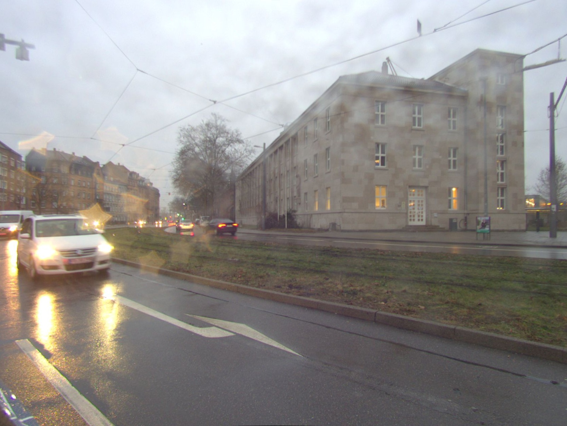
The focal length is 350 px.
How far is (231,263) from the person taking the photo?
10.9m

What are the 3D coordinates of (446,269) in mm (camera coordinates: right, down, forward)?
(4235, 1432, 9245)

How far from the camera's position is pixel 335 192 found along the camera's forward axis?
99.6 feet

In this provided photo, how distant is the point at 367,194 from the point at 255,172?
139 feet

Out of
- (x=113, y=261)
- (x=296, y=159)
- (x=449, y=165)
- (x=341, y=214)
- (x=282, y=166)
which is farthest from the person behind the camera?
(x=282, y=166)

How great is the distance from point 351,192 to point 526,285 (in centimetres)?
2240

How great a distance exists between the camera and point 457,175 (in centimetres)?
3200

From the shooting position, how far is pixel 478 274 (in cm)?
865

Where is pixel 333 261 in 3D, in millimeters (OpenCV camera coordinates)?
(1650, 1534, 11671)

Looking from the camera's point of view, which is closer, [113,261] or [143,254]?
[113,261]

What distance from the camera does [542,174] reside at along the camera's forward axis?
2764 inches

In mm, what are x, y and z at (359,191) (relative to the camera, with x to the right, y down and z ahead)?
(6366, -1713, 29513)

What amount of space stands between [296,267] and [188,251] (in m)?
7.86

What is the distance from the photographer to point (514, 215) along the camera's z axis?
3154 cm

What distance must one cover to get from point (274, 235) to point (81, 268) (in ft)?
67.8

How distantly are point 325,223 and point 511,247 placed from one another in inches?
688

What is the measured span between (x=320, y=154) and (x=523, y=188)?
1830 cm

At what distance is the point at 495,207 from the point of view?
1224 inches

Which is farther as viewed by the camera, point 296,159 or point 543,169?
point 543,169

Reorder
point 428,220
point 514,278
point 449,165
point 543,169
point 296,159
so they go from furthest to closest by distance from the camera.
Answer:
point 543,169 > point 296,159 > point 449,165 > point 428,220 > point 514,278

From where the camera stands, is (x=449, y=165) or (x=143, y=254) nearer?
(x=143, y=254)

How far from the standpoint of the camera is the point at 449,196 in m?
32.2

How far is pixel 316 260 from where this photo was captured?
1226 cm
